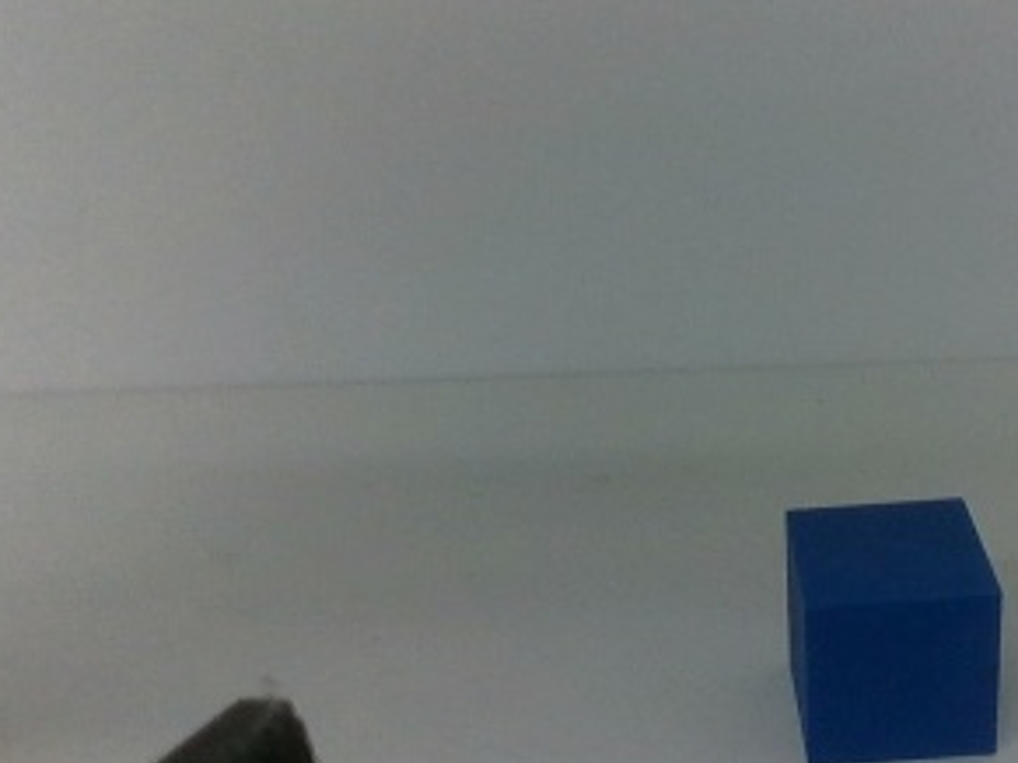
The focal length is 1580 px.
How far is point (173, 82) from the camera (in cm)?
61.6
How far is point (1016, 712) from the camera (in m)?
0.443
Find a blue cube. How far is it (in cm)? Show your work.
Location: (893, 631)
Endpoints: (889, 505), (905, 760)
Size in the image = sqrt((905 - 889)^2 + (760 - 505)^2) = 256 px
Real size ≈ 6.7 cm
Distance = focal length * real size / size in the image = 1580 * 6.7 / 256 = 41.4 cm
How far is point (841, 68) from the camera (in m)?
0.616
